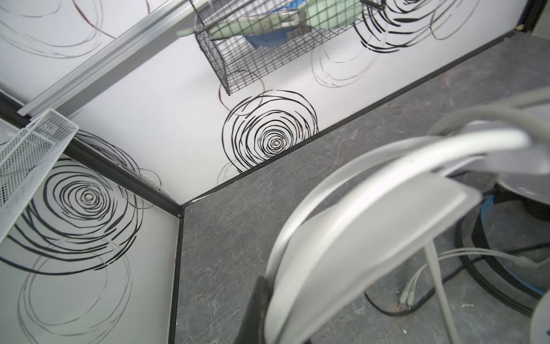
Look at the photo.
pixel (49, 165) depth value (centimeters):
33.7
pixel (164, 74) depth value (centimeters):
44.2
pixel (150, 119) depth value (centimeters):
50.7
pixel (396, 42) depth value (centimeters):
50.8
